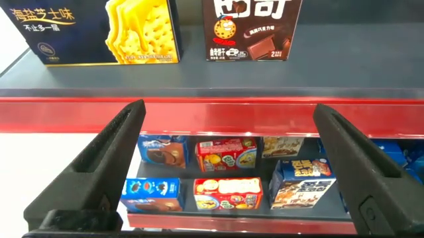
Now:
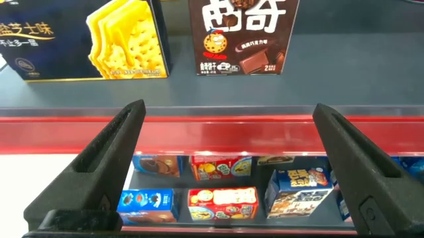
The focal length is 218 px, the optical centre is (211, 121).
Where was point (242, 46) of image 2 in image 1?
[250, 32]
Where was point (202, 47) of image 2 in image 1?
[212, 33]
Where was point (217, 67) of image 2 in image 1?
[226, 52]
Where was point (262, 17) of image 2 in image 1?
[270, 3]
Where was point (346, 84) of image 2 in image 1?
[349, 70]
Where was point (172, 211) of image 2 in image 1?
[178, 199]
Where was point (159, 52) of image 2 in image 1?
[172, 37]
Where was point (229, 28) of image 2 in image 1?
[238, 14]
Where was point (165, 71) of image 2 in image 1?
[177, 57]
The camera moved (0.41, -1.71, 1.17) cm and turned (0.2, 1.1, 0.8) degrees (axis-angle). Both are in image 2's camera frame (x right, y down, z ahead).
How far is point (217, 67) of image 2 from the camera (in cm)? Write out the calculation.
In image 1: (226, 52)
Lens distortion: small
Corrected for the turn = (226, 52) rotated by (-0.2, -1.1, -0.8) degrees = (221, 53)
Parallax in y = 53 - 67 = -14 px
Pixels from centre = 53 - 121 = -68 px
Depth = (focal length × move down - pixels from centre × move ahead) / parallax = (218 × (-1.71) - (-68) × 1.17) / (-14) = (-372.78 - (-79.56)) / (-14) = -293.22 / (-14) = 20.9 cm
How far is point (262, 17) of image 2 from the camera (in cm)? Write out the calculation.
In image 1: (270, 3)
Lens distortion: small
Corrected for the turn = (270, 3) rotated by (-0.2, -1.1, -0.8) degrees = (264, 4)
Parallax in y = 4 - 17 = -13 px
Pixels from centre = 4 - 121 = -117 px
Depth = (focal length × move down - pixels from centre × move ahead) / parallax = (218 × (-1.71) - (-117) × 1.17) / (-13) = (-372.78 - (-136.89)) / (-13) = -235.89 / (-13) = 18.1 cm
